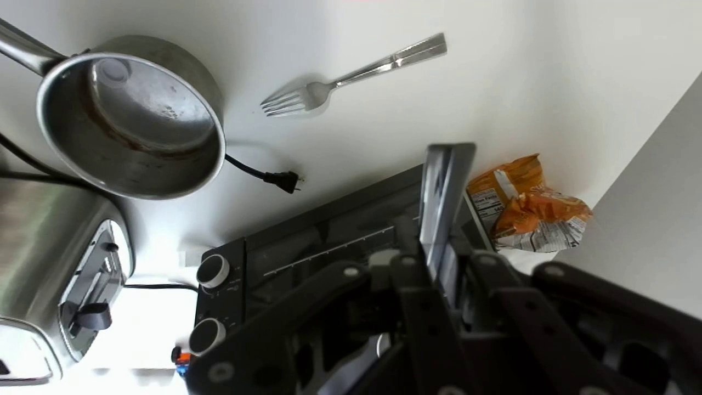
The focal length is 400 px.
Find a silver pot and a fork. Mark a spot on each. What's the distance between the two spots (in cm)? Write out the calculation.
Silver pot: pixel (130, 95), depth ≈ 41.4 cm
Fork: pixel (298, 100), depth ≈ 43.4 cm
Gap across the image ≈ 17.0 cm
Depth gap = 43.4 − 41.4 = 2.0 cm
Total distance = √(gap across the image² + depth gap²) = √(17.0² + 2.0²) = 17.1 cm
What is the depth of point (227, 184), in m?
0.51
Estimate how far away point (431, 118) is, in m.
0.47
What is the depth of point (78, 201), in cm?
45.0
